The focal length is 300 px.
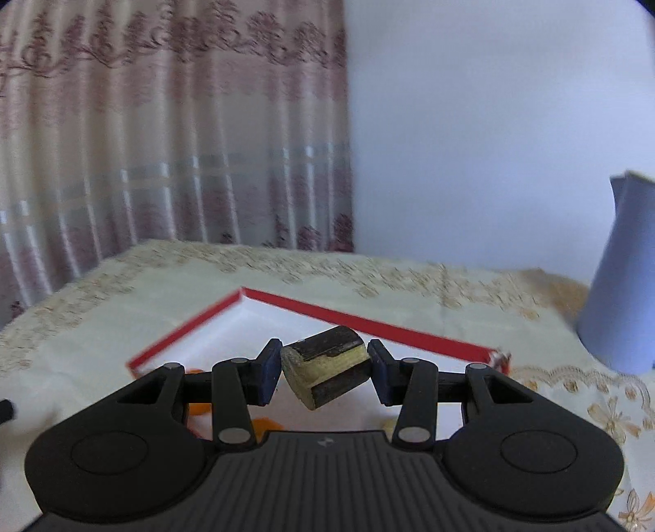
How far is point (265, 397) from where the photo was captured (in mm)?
94

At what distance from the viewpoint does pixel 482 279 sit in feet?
1.50

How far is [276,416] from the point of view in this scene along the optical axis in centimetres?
24.6

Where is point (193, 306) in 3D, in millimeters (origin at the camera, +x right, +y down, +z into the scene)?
(-189, 48, 414)

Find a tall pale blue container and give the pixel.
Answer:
(617, 286)

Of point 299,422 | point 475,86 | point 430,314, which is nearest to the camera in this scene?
point 299,422

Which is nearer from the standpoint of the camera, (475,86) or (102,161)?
(102,161)

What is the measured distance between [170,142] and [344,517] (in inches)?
36.44

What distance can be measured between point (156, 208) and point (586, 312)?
1000mm

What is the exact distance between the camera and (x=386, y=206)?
45.24 inches

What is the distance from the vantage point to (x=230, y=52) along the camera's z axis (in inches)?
28.44

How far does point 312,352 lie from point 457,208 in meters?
0.97

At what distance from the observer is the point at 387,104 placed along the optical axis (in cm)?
97.9

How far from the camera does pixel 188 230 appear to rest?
0.88m

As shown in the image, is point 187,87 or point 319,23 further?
point 319,23

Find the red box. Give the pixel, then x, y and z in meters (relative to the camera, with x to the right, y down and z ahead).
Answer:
(368, 323), at (0.046, 0.052, 0.317)

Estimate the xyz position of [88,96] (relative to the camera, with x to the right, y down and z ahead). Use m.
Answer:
(-0.607, -0.453, 0.509)

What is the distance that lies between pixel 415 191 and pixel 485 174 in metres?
0.27

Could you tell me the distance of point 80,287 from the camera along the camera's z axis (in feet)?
1.55
